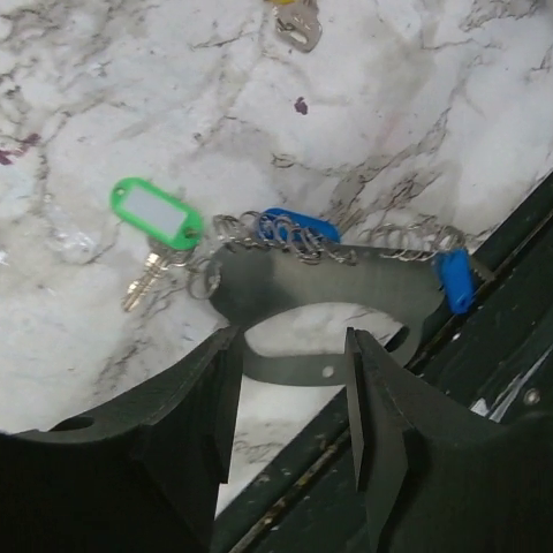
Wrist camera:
Question: Which way should someone move the green key near (x=142, y=204) so it appears centred left-to-right in the photo, with the camera unchanged?
A. left
B. right
Answer: B.

Question: If you use the blue-tagged key near (x=452, y=264) as a reference, is the green key near (x=142, y=204) on the left or the right in the photo?
A. left
B. right
Answer: A.

Question: Hey, can you tell me if the blue-tagged key near (x=452, y=264) is wider than 0.8 cm?
A. No
B. Yes
Answer: B.

Question: Does the green key near (x=142, y=204) exceed the width that fits between gripper fingers opened to 1 cm?
A. No
B. Yes
Answer: B.

